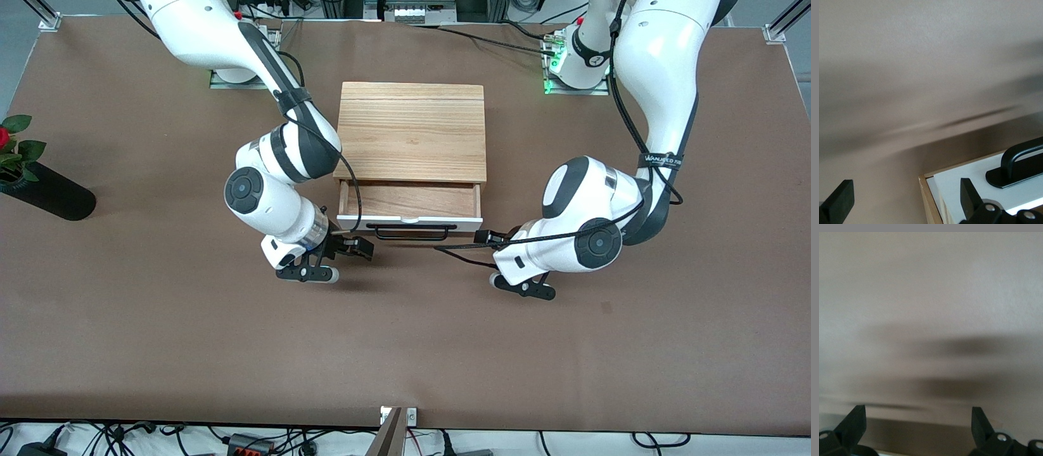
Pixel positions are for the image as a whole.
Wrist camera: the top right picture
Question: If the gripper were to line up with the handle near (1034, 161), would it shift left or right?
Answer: Right

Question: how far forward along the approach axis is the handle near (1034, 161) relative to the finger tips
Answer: Around 0.051 meters

